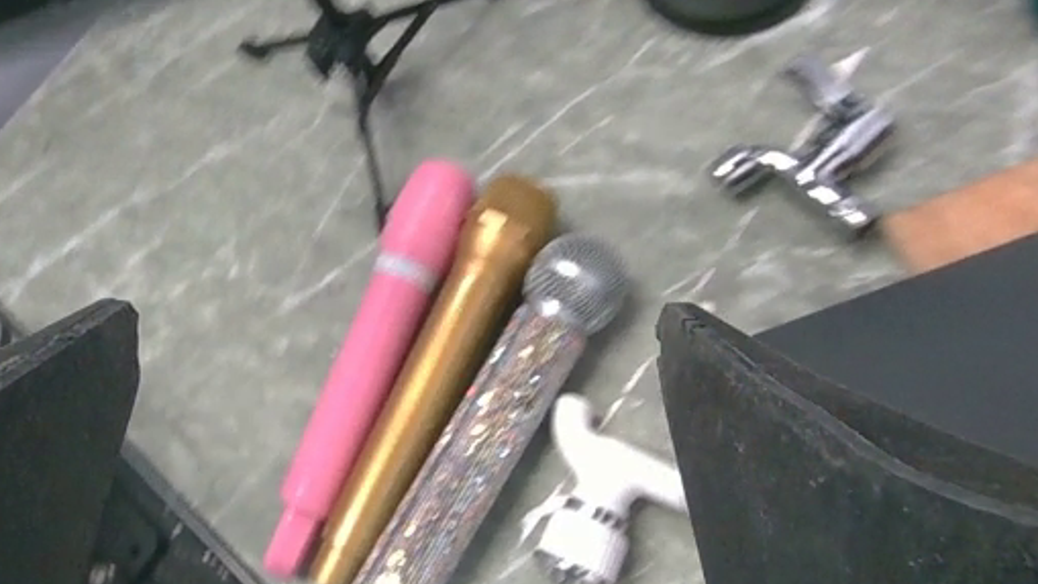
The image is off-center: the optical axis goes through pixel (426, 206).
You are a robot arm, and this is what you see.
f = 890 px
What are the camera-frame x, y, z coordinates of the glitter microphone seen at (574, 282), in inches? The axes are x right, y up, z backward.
(2.9, -1.5, -17.3)

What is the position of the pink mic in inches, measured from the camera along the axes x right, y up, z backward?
(0.0, -0.3, -19.1)

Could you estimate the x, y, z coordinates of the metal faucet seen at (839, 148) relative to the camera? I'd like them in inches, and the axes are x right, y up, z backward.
(8.3, 1.2, -17.8)

